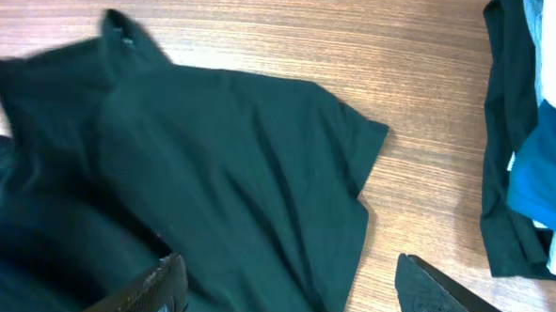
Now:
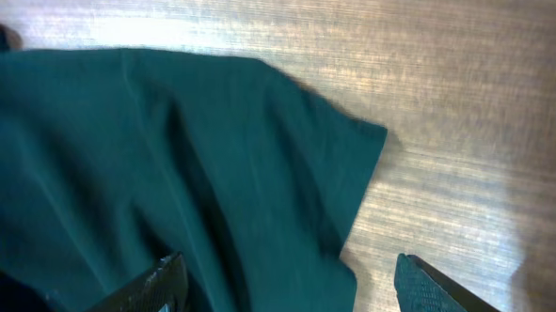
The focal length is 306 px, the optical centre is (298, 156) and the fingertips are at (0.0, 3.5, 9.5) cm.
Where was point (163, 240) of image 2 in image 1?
[243, 192]
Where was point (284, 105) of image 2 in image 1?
[328, 111]
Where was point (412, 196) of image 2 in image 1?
[398, 162]
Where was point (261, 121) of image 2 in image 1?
[314, 120]
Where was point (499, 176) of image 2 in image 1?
[447, 150]
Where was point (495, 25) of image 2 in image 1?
[445, 66]
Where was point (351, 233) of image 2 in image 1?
[364, 185]
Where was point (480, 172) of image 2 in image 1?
[437, 147]
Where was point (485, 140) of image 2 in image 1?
[440, 130]
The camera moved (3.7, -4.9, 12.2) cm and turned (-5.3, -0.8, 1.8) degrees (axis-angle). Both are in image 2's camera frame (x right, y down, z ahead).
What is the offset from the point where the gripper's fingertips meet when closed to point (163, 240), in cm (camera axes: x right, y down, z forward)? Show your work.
Same point in image 1: (243, 192)
Lens distortion: small
With the camera's turn undone = (243, 192) rotated by (5.3, 0.8, -1.8) degrees = (248, 165)
Shift in x = 248 - 163 = 85 px
Pixels from centre = 248 - 298 = -50 px
Depth = (focal length * move right - pixels from centre * move ahead) / shift = (306 * 3.7 - (-50) * 12.2) / 85 = (1132.2 - (-610)) / 85 = 1742.2 / 85 = 20.5 cm
Right of the camera = (x - centre x) * depth / focal length = (163 - 298) * 20.5 / 306 = -9.0 cm
Down from the camera = (y - centre y) * depth / focal length = (240 - 156) * 20.5 / 306 = 5.6 cm
Offset = (right, down, depth) - fingertips = (-9.0, 5.6, 20.5) - (0.0, 3.5, 9.5) = (-9.0, 2.1, 11.0) cm
Between the fingers? no
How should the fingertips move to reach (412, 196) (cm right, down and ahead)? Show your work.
Same point in image 1: (398, 162)
Lens distortion: small
With the camera's turn undone = (398, 162) rotated by (5.3, 0.8, -1.8) degrees = (403, 130)
Shift in y = 130 - 196 = -66 px
Pixels from centre = 130 - 156 = -26 px
Depth = (focal length * move down - pixels from centre * move ahead) / shift = (306 * (-4.9) - (-26) * 12.2) / (-66) = (-1499.4 - (-317.2)) / (-66) = -1182.2 / (-66) = 17.9 cm
Right of the camera = (x - centre x) * depth / focal length = (412 - 298) * 17.9 / 306 = 6.7 cm
Down from the camera = (y - centre y) * depth / focal length = (196 - 156) * 17.9 / 306 = 2.3 cm
Offset = (right, down, depth) - fingertips = (6.7, 2.3, 17.9) - (0.0, 3.5, 9.5) = (6.7, -1.2, 8.4) cm
Between the fingers? no
